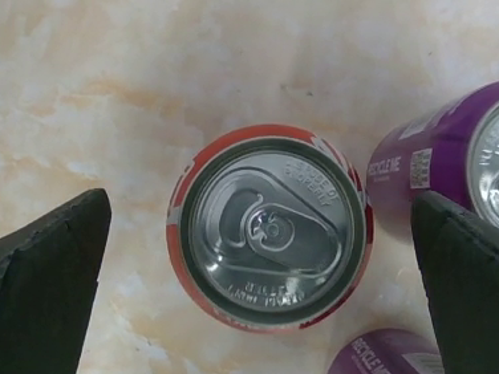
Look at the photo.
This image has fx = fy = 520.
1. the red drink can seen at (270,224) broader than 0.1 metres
No.
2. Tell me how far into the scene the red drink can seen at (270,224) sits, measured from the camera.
0.144 metres.
